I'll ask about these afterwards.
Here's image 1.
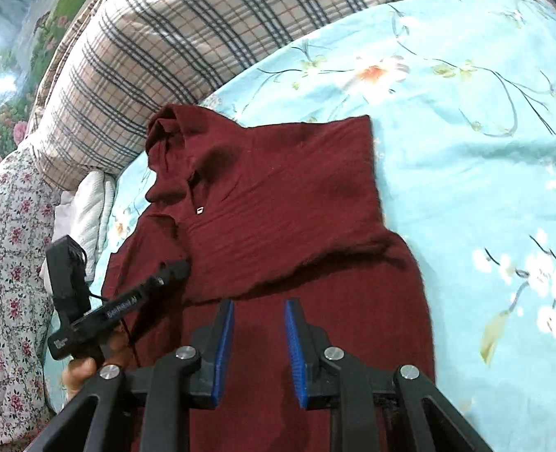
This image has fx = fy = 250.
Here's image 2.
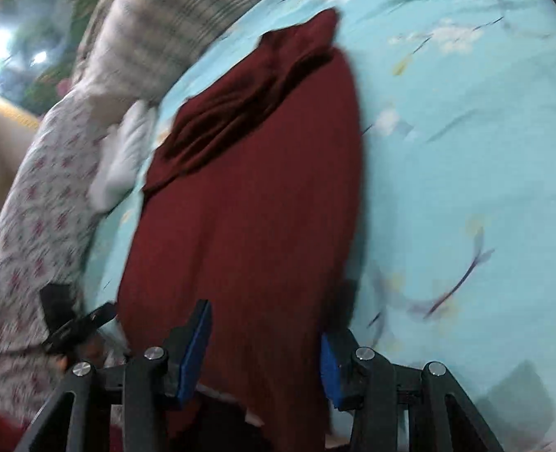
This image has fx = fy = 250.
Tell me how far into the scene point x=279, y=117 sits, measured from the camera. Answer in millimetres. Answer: 227 millimeters
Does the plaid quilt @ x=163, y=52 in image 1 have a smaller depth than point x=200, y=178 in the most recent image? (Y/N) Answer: N
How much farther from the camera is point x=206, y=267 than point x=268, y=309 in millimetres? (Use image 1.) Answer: 73 millimeters
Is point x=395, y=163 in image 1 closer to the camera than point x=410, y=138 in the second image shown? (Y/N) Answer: N
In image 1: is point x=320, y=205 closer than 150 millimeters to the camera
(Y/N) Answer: N
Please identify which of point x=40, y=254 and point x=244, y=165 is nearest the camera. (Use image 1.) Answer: point x=244, y=165
